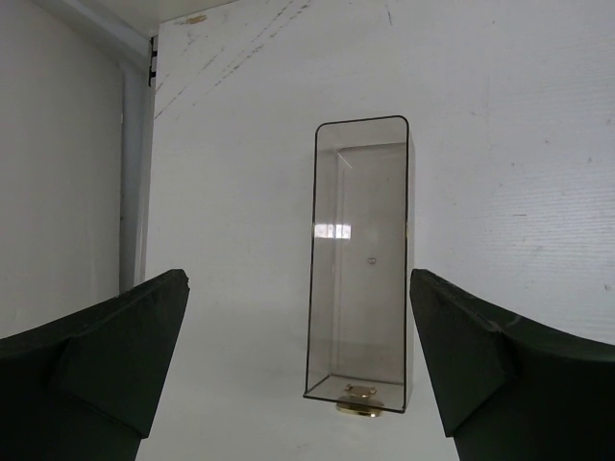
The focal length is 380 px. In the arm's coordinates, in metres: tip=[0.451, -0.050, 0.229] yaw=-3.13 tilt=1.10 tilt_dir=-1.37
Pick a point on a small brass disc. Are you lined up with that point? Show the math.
Small brass disc: at (357, 408)
Going straight down, the gripper lands at: (384, 291)
Error right in the picture ≈ -0.017 m
Error up in the picture ≈ -0.094 m
Picture right, in the arm's axes = (cos(yaw), sin(yaw)) = (cos(-3.13), sin(-3.13)) = (-1.000, -0.012)
Picture up, in the arm's axes = (-sin(yaw), cos(yaw)) = (0.012, -1.000)
Move = error right × picture right + error up × picture up = -0.017 × (-1.000, -0.012) + (-0.094) × (0.012, -1.000) = (0.016, 0.094) m
Target = tip + move = (0.451, -0.050) + (0.016, 0.094) = (0.467, 0.044) m
Distance to move = √(0.016² + 0.094²) = 0.095 m
Lined up (within 0.02 m)? 0.095 ≥ 0.02, so no
